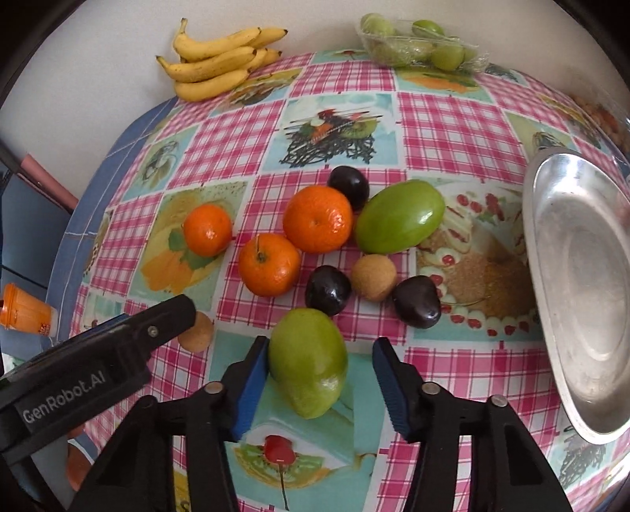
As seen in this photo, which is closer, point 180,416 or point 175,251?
point 180,416

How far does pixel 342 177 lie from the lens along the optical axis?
14.0cm

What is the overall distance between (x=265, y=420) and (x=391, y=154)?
0.682 ft

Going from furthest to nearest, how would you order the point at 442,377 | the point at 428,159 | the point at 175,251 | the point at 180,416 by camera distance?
the point at 175,251
the point at 428,159
the point at 442,377
the point at 180,416

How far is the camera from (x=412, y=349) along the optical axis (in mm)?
122

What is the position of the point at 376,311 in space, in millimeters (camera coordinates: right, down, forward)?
(32, 19, 134)

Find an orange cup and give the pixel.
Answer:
[24, 311]

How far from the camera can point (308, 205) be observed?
0.127m

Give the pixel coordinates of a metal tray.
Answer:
(591, 276)

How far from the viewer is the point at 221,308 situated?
0.156 metres

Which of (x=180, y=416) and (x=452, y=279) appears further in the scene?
(x=452, y=279)

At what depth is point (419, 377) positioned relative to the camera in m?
0.082

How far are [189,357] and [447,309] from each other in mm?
172

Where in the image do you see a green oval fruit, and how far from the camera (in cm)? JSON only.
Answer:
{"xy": [309, 362], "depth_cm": 9.9}

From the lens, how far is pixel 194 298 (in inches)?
6.47

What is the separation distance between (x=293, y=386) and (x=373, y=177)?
0.146m

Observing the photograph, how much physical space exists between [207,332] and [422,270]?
137 mm

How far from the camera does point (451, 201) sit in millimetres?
145

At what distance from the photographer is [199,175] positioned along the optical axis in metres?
0.213

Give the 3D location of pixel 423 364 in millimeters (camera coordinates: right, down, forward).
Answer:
(57, 47, 117)
